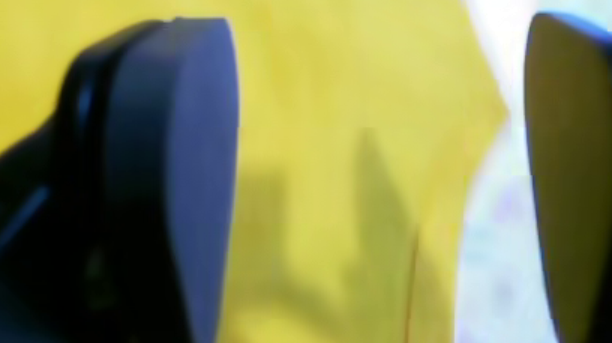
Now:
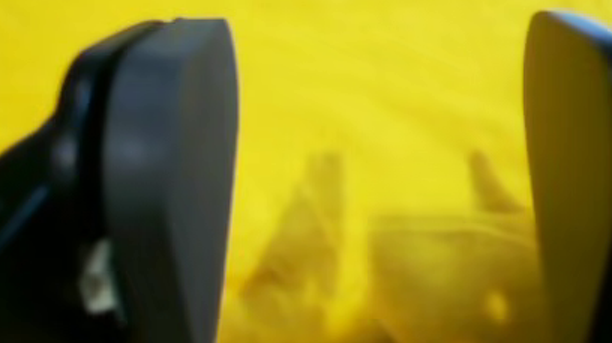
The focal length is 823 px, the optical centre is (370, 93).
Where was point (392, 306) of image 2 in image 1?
hidden
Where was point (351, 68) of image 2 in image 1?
out of view
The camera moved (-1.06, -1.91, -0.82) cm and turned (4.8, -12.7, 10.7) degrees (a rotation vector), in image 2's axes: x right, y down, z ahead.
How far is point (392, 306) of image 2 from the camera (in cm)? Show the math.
Same point in image 1: hidden, so can't triangulate
Estimated depth ≈ 26.9 cm
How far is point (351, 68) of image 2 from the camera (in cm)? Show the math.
Same point in image 1: out of view, so can't triangulate
Estimated depth ≈ 30.7 cm
